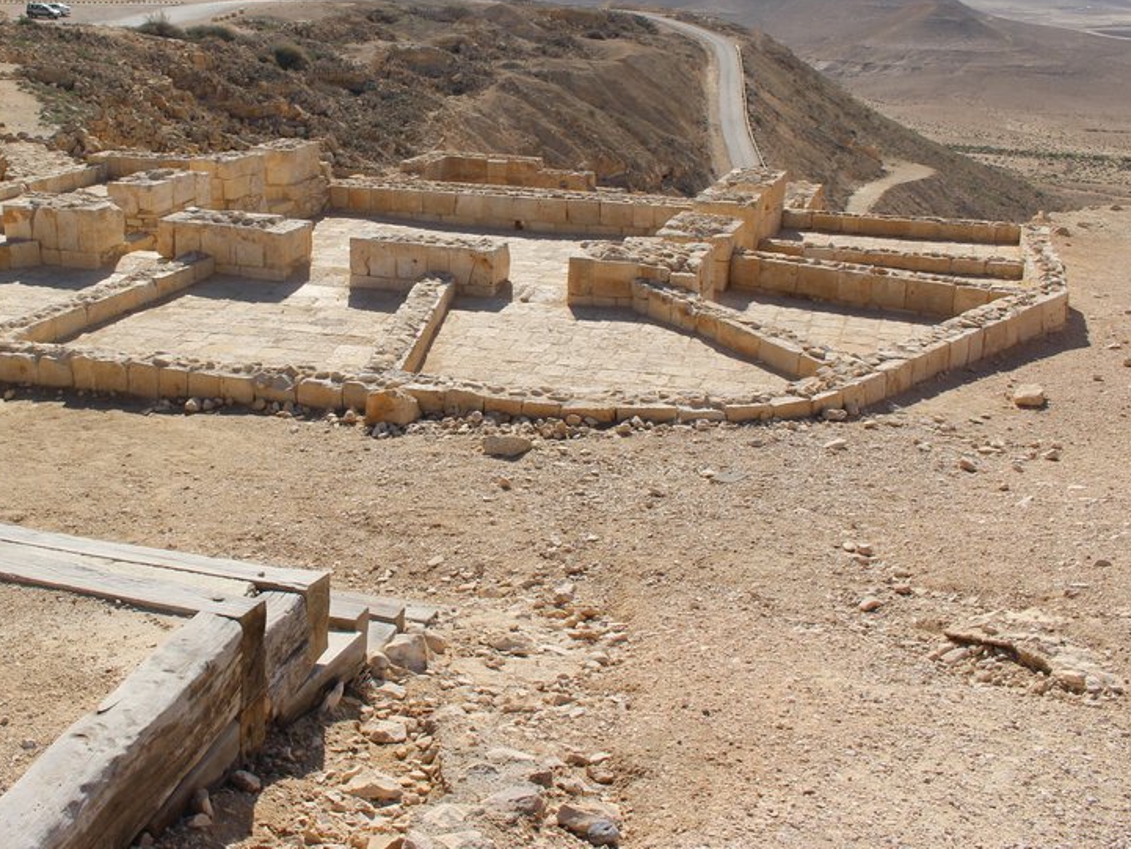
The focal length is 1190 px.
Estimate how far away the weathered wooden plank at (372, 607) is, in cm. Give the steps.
Edge pixels: (331, 607), (405, 612)
Real span ≈ 35.3 cm
Apparent span = √((405 - 331)² + (612 - 607)²) = 74 px
Depth = focal length × real span / apparent span = 1190 × 35.3 / 74 = 567.7 cm
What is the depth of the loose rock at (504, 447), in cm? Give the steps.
Edge pixels: (482, 442), (532, 449)
Real span ≈ 35.5 cm
Apparent span = √((532 - 482)² + (449 - 442)²) = 50 px
Depth = focal length × real span / apparent span = 1190 × 35.5 / 50 = 844.9 cm
